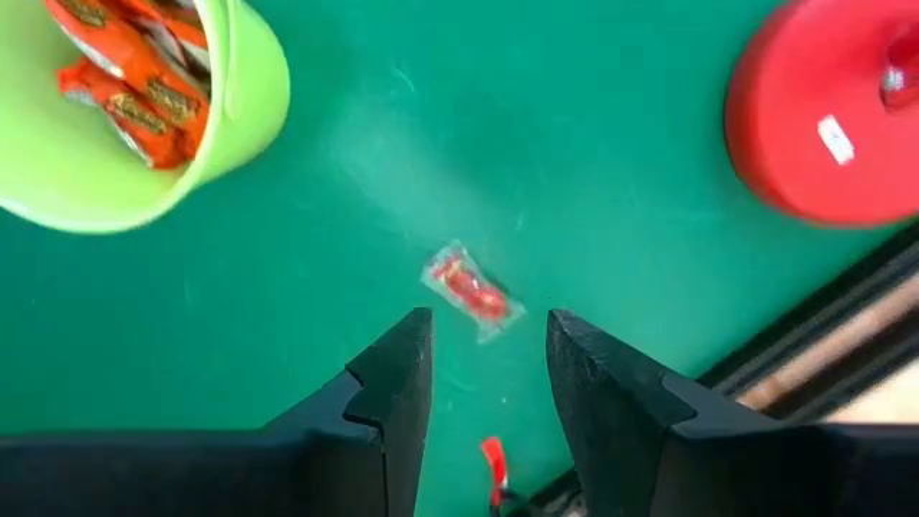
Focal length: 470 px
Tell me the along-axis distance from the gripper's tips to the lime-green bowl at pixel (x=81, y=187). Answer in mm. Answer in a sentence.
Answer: The approach depth from the fingertips to the lime-green bowl at pixel (x=81, y=187) is about 143 mm.
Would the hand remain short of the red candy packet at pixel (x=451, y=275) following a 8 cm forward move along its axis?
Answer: Yep
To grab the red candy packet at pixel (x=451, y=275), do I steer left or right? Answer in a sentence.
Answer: To bring the tool in line with the red candy packet at pixel (x=451, y=275), nudge it left.
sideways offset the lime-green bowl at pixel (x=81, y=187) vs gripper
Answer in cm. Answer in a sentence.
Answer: The lateral shift required before the jaws line up with the lime-green bowl at pixel (x=81, y=187) is 20.7 cm to the left.
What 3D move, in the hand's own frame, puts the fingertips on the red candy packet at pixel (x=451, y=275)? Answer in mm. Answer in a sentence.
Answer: In gripper coordinates, the offset from the fingertips to the red candy packet at pixel (x=451, y=275) is 14 mm to the left, 71 mm down and 207 mm forward.
